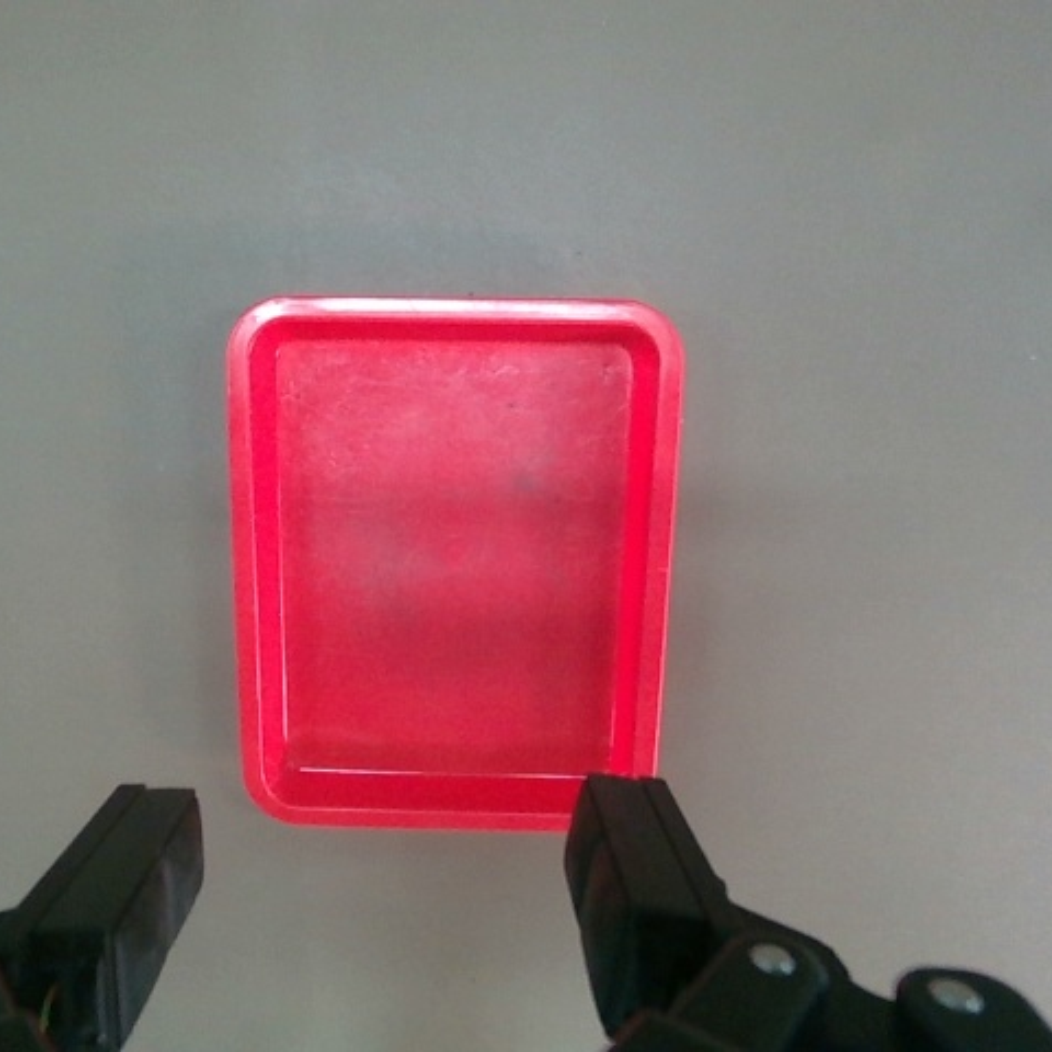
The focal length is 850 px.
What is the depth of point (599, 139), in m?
0.491
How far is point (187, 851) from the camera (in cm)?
17.1
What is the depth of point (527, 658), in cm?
55.3
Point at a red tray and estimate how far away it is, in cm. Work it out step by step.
Position in the image: (452, 465)
Edges: (450, 827), (455, 301)
Size in pixels = sqrt((455 - 450)^2 + (827 - 301)^2) = 526 px
Actual size: about 33.0 cm
Depth = focal length * actual size / size in pixels = 850 * 33.0 / 526 = 53.3 cm
